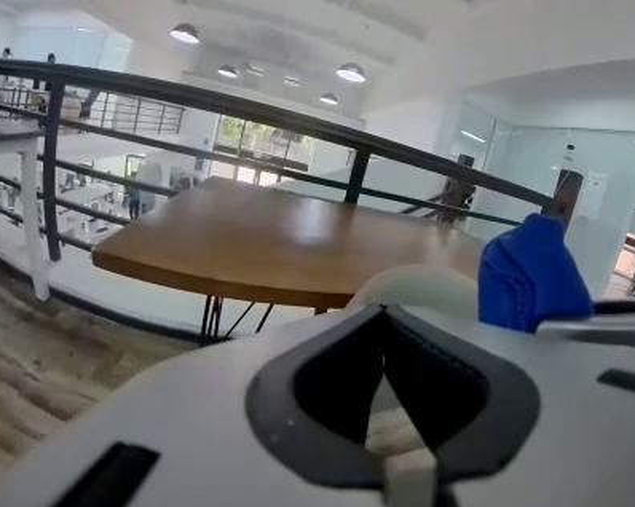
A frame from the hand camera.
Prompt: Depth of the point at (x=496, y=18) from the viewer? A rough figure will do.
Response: 141 cm

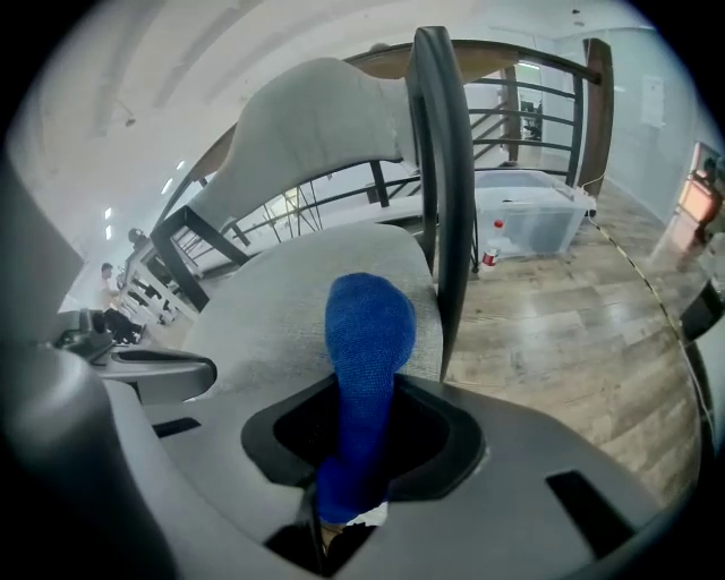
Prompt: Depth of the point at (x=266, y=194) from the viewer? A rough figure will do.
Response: 36 cm

